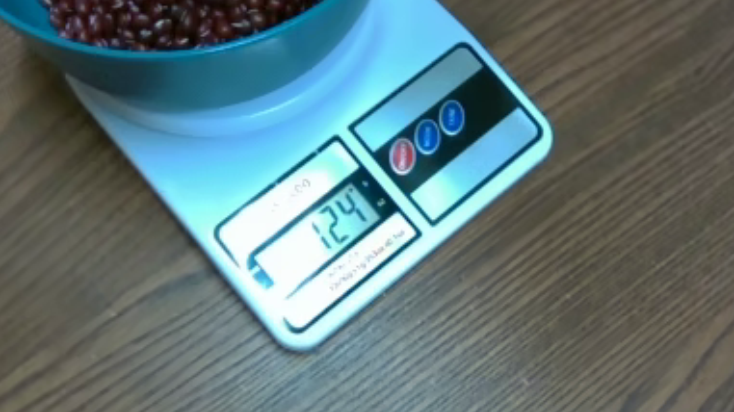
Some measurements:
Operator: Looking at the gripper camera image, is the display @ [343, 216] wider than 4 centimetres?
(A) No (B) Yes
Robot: (A) No
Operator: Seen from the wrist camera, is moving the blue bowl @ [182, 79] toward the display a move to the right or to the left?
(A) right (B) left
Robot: (A) right
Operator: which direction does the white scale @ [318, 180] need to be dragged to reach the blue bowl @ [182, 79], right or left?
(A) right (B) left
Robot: (B) left
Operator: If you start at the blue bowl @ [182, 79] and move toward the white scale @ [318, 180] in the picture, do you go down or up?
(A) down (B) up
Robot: (A) down
